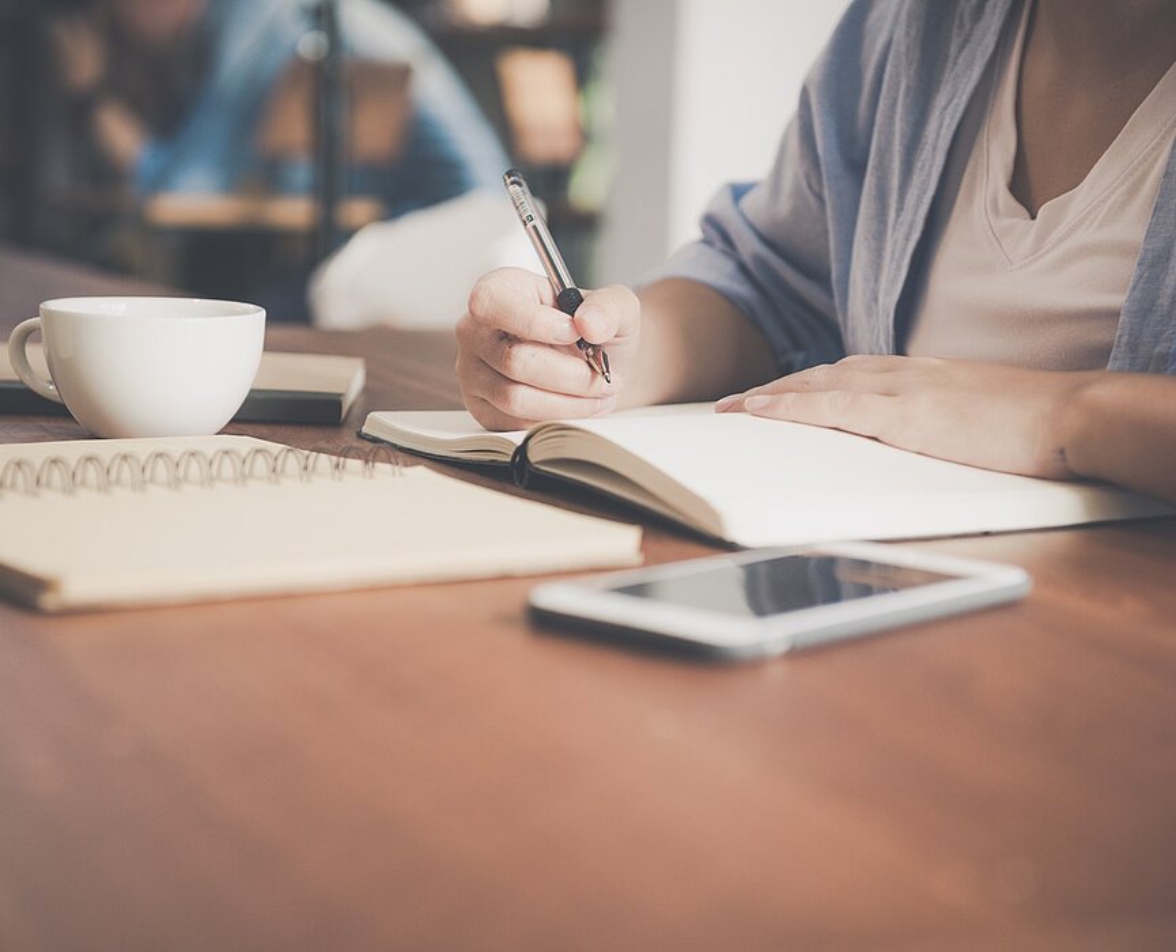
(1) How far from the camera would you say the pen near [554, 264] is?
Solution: It's roughly 93.9 cm from the lens.
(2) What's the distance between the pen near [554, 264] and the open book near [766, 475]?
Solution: About 20.8 cm, straight-line.
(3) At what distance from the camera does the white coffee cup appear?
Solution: About 85.4 cm.
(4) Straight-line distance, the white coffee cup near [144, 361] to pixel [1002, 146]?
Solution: Looks like 48.1 cm.
